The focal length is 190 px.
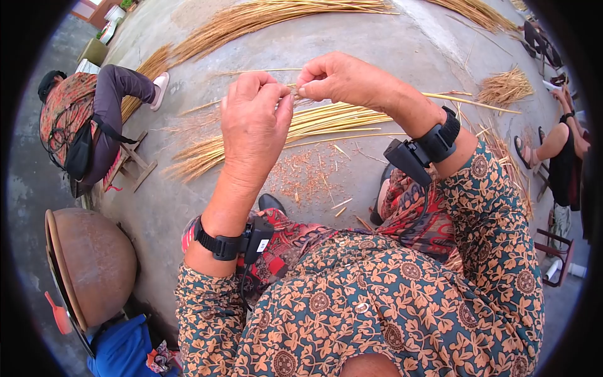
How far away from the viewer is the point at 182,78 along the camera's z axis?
0.725m

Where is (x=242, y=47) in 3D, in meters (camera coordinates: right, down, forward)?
(-0.276, -0.702, 0.683)

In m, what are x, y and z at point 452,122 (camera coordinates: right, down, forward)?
(0.162, -0.079, 0.149)

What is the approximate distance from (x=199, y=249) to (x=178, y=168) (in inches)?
26.01

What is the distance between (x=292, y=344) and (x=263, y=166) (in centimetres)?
19.0

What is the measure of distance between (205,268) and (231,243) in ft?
0.170

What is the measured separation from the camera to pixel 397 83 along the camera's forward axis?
0.155 metres

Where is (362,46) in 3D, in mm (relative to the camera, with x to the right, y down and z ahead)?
(269, -662, 634)

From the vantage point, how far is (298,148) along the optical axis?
2.259ft

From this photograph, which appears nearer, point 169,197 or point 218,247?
point 218,247

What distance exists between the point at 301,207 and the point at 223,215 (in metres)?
0.504

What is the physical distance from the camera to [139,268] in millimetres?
854

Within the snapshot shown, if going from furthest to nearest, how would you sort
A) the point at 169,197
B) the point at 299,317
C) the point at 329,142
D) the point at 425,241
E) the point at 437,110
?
the point at 169,197, the point at 329,142, the point at 425,241, the point at 299,317, the point at 437,110

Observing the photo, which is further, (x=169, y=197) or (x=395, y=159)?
(x=169, y=197)

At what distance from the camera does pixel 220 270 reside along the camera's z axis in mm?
225

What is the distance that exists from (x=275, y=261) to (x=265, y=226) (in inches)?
5.18

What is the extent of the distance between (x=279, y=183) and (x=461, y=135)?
613mm

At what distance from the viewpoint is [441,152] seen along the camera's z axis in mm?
166

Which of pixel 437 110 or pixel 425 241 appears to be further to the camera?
pixel 425 241

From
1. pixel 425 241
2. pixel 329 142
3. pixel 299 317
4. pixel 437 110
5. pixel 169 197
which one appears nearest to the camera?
pixel 437 110

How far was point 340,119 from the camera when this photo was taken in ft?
2.118

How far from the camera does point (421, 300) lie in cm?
13.9

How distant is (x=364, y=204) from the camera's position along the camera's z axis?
674 millimetres
